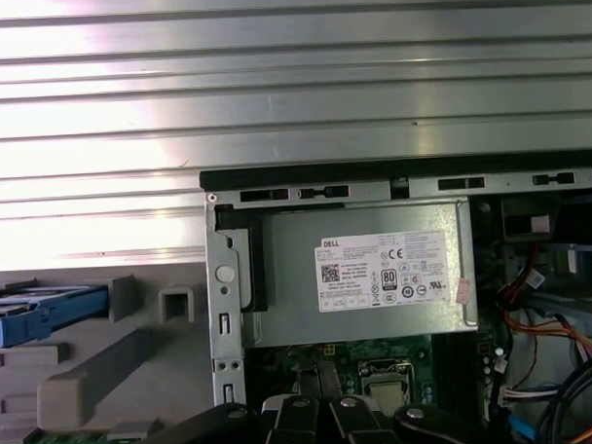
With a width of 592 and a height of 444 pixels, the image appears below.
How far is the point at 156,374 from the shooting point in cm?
36.6

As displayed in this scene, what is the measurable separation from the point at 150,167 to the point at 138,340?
165 mm

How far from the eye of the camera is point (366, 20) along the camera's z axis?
0.393 metres

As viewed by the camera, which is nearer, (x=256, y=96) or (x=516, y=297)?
(x=516, y=297)

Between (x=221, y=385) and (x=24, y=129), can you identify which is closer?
(x=221, y=385)

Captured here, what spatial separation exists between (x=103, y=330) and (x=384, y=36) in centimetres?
40.3

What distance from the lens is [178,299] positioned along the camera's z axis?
0.350 m

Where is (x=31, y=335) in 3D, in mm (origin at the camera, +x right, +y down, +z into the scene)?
(-160, 69, 229)

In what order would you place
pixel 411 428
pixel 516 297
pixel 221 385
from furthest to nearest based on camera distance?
1. pixel 516 297
2. pixel 221 385
3. pixel 411 428

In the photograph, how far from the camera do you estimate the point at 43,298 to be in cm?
25.4

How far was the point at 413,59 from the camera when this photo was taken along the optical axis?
0.393 m

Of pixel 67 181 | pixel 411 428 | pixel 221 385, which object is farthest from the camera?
pixel 67 181

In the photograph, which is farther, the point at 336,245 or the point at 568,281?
the point at 568,281

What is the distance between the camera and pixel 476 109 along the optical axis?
1.290 ft

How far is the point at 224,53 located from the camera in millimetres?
387

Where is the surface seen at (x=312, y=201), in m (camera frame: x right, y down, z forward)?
(0.009, -0.012, 0.215)

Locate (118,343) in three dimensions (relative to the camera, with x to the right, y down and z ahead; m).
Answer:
(-0.147, 0.101, 0.316)

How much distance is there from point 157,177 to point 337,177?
0.232m

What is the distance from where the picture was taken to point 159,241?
0.378m

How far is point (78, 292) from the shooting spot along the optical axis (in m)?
0.295

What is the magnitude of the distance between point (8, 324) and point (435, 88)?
40.4 centimetres

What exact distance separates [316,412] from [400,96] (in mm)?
352

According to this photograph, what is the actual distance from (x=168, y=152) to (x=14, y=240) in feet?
0.575
